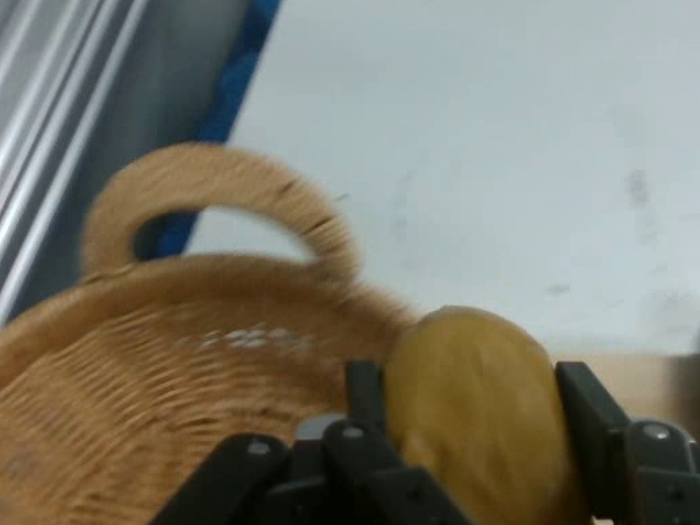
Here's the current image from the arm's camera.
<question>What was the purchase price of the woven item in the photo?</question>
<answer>The photo does not show its purchase price, so I cannot tell.</answer>
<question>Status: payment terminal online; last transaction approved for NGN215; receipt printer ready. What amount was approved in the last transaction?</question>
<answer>The last transaction was approved for NGN215.</answer>
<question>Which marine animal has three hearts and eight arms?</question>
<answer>The octopus has three hearts and eight arms.</answer>
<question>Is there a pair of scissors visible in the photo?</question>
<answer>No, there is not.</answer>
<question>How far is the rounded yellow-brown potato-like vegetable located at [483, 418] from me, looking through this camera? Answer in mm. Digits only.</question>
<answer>156</answer>
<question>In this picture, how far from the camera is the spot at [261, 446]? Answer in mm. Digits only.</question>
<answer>132</answer>
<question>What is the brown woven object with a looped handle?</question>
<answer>It is a wicker-style basket.</answer>
